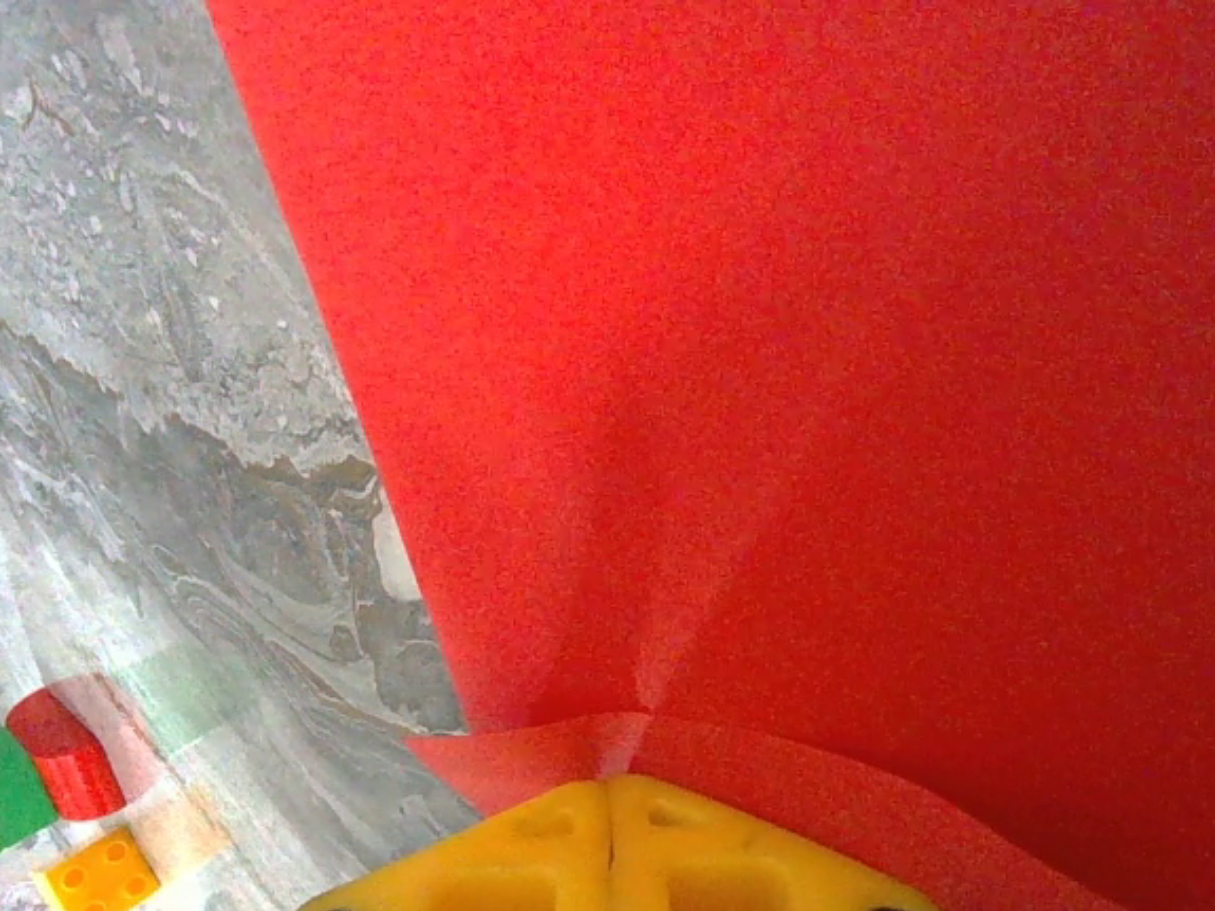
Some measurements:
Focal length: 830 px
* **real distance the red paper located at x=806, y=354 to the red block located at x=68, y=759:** 34.4 cm.
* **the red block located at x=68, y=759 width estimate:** 2.4 cm.
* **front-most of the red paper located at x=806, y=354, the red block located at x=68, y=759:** The red paper.
